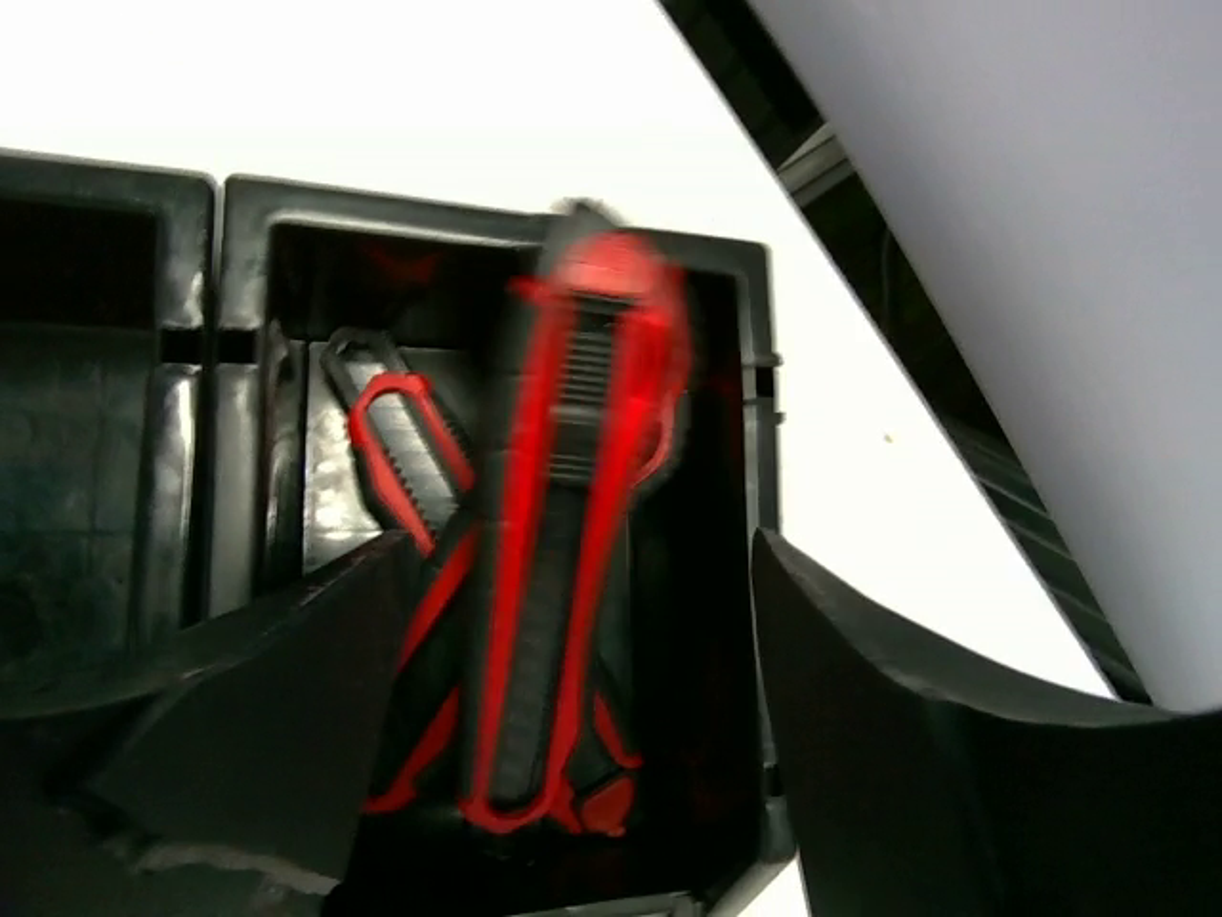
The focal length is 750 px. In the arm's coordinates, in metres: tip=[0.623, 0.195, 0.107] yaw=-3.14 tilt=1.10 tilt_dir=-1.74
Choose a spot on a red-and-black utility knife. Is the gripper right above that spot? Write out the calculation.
Red-and-black utility knife: pixel (583, 421)
Where the gripper would land: (561, 557)
Offset right in the image ≈ 0.001 m
Offset up in the image ≈ 0.028 m
Image right, in the arm's axes = (cos(yaw), sin(yaw)) = (cos(-3.14), sin(-3.14)) = (-1.000, -0.002)
Image up, in the arm's axes = (-sin(yaw), cos(yaw)) = (0.002, -1.000)
Move = offset right * image right + offset up * image up = 0.001 * (-1.000, -0.002) + 0.028 * (0.002, -1.000) = (-0.001, -0.028) m
New position = tip + move = (0.623, 0.195) + (-0.001, -0.028) = (0.622, 0.167) m
Length of the move = sqrt((-0.001)^2 + (-0.028)^2) = 0.028 m
Lined up (within 0.02 m)? 0.028 >= 0.02, so no
